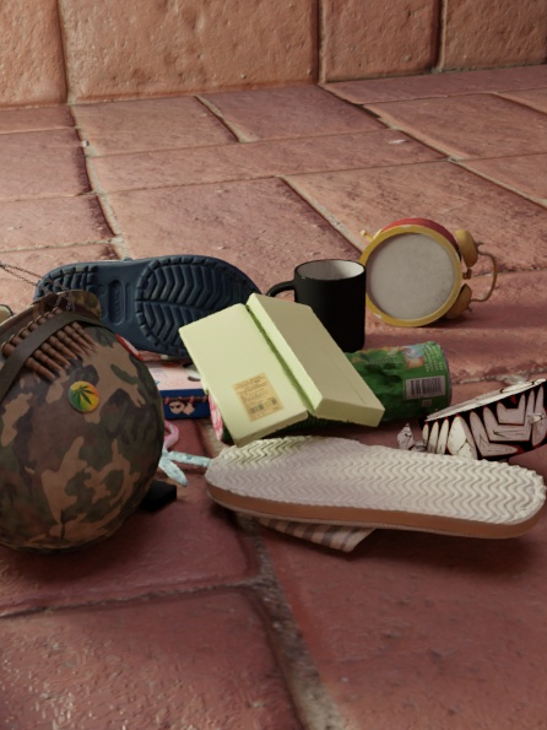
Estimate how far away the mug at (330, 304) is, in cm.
124.2
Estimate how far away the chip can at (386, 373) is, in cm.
105.8
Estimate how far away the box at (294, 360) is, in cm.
99.4
